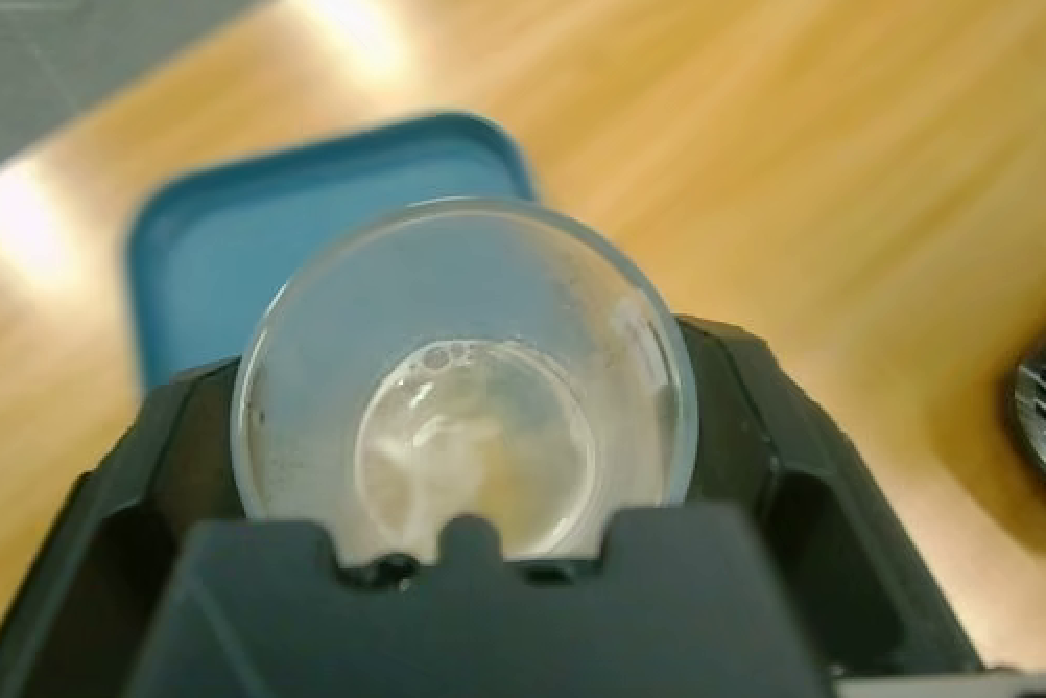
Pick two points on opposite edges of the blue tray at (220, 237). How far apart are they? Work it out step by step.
Actual size: about 16.4 cm
Edge pixels: (132, 307), (487, 119)
Size in pixels = sqrt((487 - 132)^2 + (307 - 119)^2) = 402 px
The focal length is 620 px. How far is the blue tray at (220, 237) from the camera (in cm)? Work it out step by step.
Depth = focal length * actual size / size in pixels = 620 * 16.4 / 402 = 25.3 cm
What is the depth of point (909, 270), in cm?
24.8
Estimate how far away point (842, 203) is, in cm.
25.7
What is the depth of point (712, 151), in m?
0.266
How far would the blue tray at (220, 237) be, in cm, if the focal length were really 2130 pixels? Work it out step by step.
Depth = focal length * actual size / size in pixels = 2130 * 16.4 / 402 = 86.9 cm
